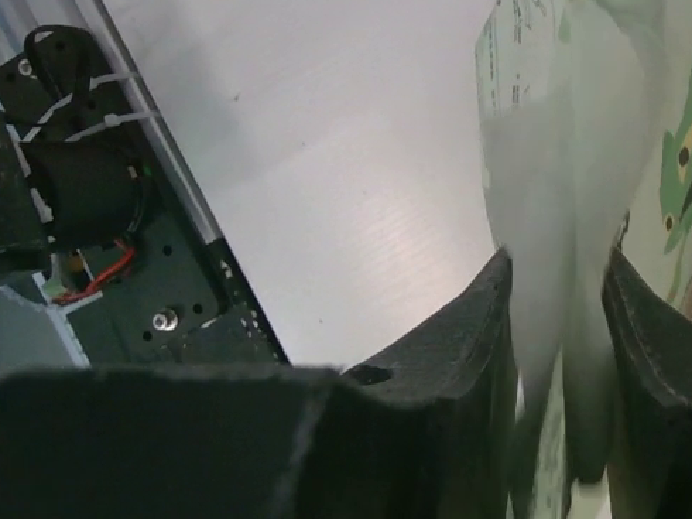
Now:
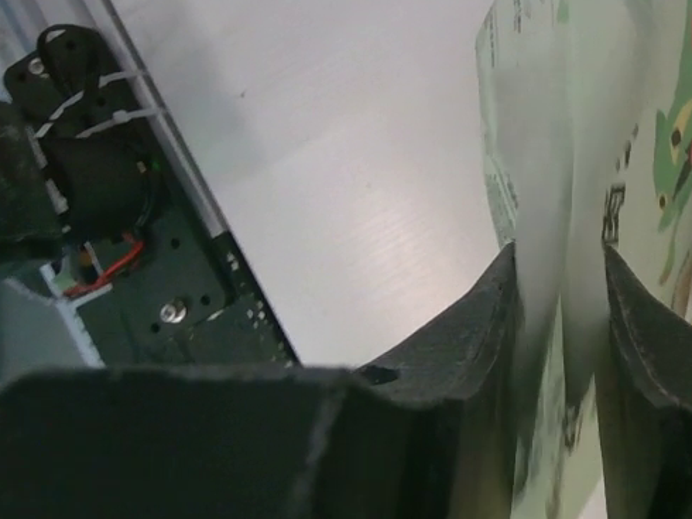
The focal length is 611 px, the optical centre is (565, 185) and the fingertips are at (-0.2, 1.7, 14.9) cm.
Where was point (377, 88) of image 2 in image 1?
[376, 91]
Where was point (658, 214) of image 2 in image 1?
[665, 236]
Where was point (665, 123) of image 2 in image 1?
[673, 143]
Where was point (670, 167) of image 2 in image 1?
[677, 187]
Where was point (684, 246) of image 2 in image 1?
[690, 265]
